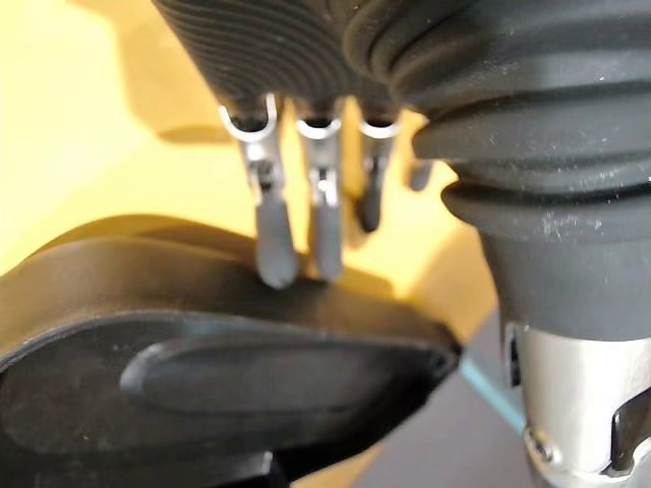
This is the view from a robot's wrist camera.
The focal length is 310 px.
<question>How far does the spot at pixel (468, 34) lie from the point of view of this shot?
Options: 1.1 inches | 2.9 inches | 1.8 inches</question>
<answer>1.8 inches</answer>
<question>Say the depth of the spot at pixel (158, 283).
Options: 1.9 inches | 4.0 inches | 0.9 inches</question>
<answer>4.0 inches</answer>
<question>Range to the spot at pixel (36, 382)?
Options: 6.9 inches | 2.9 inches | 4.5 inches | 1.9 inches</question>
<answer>4.5 inches</answer>
